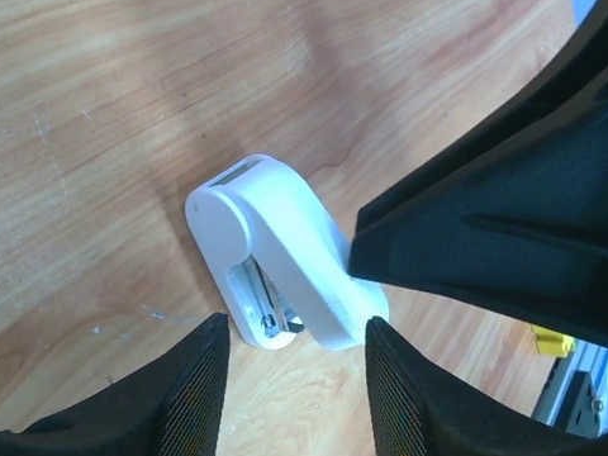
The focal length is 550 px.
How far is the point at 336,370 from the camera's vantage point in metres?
0.226

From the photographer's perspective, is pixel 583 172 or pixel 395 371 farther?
pixel 583 172

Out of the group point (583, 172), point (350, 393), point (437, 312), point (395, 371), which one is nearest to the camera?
point (395, 371)

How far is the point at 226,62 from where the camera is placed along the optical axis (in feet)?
0.617

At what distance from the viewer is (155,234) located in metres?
0.166

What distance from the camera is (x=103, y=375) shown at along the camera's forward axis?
15.1 cm

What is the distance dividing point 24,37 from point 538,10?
381 millimetres

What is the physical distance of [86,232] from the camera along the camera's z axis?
0.150 metres

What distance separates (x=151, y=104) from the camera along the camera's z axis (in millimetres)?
166

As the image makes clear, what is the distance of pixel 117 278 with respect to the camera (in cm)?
15.5

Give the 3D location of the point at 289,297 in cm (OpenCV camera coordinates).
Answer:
(-0.5, 2.1, 16.5)

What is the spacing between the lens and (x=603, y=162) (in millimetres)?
133

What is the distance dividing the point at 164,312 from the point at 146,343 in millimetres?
11

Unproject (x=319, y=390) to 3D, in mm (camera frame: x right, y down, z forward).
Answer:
(6, 66, 219)

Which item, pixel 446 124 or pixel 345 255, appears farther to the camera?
pixel 446 124

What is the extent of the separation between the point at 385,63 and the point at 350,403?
15.5 cm

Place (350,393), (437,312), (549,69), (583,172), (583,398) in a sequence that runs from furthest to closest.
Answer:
(583,398) → (437,312) → (350,393) → (549,69) → (583,172)

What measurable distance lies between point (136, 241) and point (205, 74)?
0.061 meters

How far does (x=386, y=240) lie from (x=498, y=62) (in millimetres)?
251

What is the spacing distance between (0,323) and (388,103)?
0.191m

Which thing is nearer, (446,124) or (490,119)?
(490,119)

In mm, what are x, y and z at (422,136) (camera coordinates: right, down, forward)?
(60, -47, 283)

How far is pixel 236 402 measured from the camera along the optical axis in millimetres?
187
